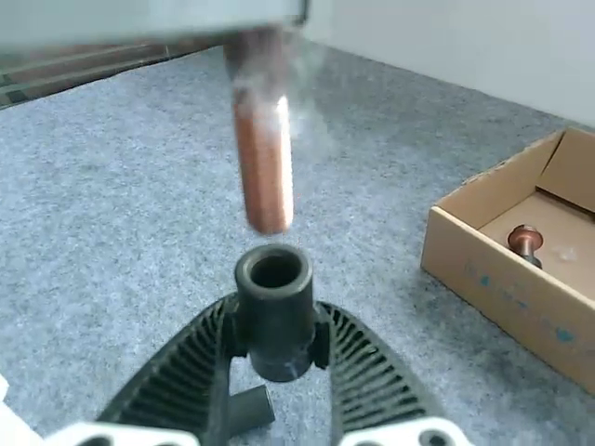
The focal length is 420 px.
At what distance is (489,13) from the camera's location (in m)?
0.449

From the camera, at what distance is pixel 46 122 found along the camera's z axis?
48.8cm

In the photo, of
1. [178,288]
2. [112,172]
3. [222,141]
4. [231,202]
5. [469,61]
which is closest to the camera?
[178,288]

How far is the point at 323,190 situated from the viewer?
14.04 inches

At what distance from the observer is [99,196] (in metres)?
0.365

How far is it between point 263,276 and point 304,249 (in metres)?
0.195

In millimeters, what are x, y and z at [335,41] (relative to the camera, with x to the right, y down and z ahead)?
(42, -277, 639)

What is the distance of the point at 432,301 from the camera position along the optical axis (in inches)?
10.20

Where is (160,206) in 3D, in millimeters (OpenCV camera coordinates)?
(-123, -14, 350)

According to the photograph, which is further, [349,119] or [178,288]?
[349,119]

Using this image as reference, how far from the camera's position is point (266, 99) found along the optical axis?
2.76 inches

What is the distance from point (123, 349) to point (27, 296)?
9.0 centimetres

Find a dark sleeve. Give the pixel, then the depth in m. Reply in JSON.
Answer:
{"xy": [272, 307], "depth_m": 0.097}

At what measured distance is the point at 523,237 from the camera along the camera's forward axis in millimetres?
273

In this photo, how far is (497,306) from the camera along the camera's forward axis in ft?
0.775

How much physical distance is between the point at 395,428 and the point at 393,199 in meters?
0.280

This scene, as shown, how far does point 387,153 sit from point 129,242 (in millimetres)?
238

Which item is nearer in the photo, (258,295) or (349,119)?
(258,295)
